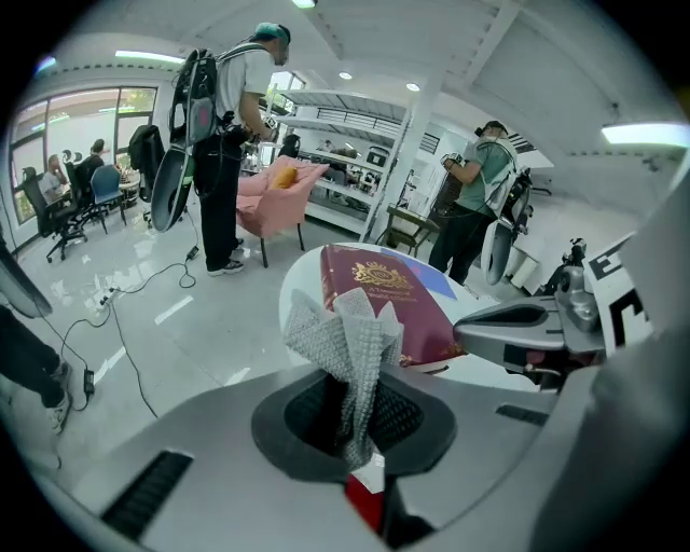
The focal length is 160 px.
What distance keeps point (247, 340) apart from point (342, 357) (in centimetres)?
91.6

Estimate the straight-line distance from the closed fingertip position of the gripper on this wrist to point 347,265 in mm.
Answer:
149

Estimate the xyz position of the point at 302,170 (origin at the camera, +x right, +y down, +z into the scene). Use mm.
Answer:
(-428, -1014, 1348)

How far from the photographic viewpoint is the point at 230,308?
0.861m

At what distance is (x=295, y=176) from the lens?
1.372 metres

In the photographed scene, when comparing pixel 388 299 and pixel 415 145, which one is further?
pixel 415 145

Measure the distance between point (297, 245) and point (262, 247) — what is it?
50.9 centimetres

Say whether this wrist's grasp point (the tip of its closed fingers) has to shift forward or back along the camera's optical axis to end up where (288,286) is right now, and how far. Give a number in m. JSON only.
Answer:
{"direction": "forward", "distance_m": 0.123}

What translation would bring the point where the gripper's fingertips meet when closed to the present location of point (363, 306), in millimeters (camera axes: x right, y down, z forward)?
(4, -33, 6)

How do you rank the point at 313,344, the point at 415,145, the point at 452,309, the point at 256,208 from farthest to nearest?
1. the point at 415,145
2. the point at 256,208
3. the point at 452,309
4. the point at 313,344

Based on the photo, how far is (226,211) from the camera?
0.843m

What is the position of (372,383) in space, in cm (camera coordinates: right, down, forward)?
(1.1, 4.8, 6.6)

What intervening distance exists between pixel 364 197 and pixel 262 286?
159.3 centimetres

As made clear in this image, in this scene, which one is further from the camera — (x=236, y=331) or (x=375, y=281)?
(x=236, y=331)

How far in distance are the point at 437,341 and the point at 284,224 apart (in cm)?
140.8

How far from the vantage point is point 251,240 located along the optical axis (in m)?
1.506

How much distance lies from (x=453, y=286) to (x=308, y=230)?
1.987 m

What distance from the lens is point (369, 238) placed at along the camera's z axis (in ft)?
8.152

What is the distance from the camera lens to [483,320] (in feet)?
0.443

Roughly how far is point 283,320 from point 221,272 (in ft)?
3.981

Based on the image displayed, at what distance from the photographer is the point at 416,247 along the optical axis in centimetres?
185.0

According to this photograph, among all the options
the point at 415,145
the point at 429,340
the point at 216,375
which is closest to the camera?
the point at 429,340

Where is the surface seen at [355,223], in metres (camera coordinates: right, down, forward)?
(0.109, -0.800, 2.318)

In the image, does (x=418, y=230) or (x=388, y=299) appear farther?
(x=418, y=230)

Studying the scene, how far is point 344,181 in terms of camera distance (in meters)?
2.641

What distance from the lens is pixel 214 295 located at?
2.899 ft

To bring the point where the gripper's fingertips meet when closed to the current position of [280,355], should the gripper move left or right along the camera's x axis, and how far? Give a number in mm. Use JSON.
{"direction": "left", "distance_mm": 354}
